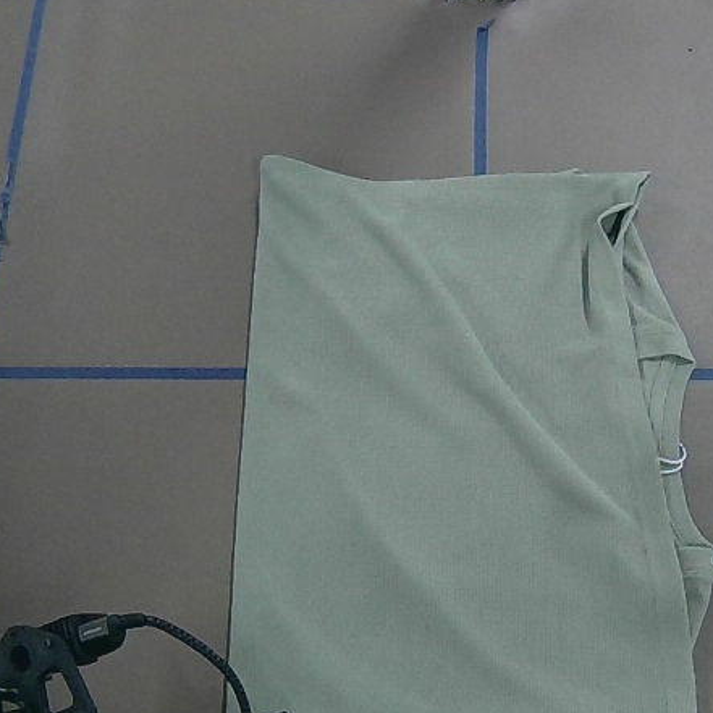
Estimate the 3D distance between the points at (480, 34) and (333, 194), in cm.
22.7
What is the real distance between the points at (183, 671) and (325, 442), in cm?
19.8
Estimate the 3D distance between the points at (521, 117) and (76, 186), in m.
0.384
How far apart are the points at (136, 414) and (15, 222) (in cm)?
20.9
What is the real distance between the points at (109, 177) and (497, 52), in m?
0.358
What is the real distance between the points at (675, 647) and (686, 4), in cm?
60.4
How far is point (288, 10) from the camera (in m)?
1.027
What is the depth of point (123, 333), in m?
0.906
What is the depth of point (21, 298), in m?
0.925
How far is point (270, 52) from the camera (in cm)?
101.2
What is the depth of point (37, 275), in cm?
93.0
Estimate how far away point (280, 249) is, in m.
0.917
